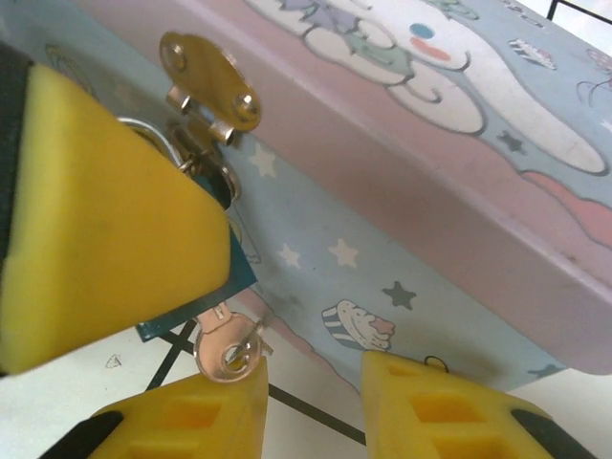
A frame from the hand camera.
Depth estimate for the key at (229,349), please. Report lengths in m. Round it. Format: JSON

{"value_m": 0.08}

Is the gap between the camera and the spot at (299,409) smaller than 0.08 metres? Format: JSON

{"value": false}

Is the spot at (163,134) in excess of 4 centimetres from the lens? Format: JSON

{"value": true}

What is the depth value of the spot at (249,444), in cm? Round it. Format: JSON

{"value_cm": 7}

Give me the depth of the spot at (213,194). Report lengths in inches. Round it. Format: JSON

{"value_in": 3}

